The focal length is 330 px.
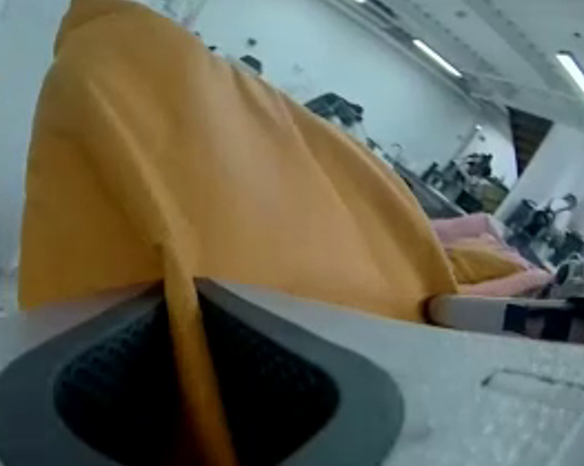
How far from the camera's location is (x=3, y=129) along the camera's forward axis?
62.6 centimetres

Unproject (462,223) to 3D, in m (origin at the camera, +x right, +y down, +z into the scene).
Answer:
(0.883, -0.014, 1.827)

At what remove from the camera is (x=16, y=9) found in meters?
0.471

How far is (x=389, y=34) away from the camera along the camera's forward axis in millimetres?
5207

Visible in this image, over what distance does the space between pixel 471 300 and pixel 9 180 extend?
991mm

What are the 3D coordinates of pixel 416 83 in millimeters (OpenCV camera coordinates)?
(2323, -2468, 5751)

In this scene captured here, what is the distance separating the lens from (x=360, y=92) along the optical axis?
18.552 ft

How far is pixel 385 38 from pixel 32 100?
5.923 m

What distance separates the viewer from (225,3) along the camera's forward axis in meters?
4.454

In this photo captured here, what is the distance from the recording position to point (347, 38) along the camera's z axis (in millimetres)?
5130

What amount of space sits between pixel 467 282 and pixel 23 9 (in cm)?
170.5

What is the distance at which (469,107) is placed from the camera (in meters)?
6.160

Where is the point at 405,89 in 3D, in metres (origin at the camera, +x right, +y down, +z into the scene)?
(2.104, -2.362, 5.772)

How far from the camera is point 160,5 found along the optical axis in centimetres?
149.7

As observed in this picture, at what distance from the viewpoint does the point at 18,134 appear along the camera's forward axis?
0.642 metres
